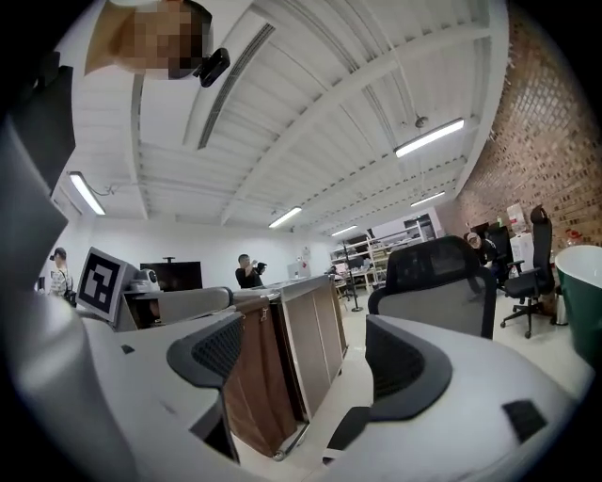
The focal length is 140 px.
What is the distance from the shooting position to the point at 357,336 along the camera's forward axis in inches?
75.80

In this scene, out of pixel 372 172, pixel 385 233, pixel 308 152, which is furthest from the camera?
pixel 385 233

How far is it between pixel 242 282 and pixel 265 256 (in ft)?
6.224

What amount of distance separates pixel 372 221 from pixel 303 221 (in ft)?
8.723

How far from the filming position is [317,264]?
19.057ft

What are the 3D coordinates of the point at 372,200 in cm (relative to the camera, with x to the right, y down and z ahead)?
(213.3, -130.0, 407.1)

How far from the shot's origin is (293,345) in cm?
65.1

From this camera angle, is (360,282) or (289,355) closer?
(289,355)

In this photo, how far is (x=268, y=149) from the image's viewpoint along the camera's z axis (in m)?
1.850

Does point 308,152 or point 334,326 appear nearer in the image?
point 334,326

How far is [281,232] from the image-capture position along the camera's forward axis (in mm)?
5040

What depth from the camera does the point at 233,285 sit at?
3434 millimetres

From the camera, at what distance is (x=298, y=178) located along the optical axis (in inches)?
106.47

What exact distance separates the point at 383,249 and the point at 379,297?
17.058 feet

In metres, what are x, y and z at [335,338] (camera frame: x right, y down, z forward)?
(0.291, 0.864, 1.132)

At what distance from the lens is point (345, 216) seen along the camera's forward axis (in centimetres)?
490.6

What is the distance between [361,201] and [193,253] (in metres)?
4.948

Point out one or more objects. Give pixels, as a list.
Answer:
- cart [256,377]
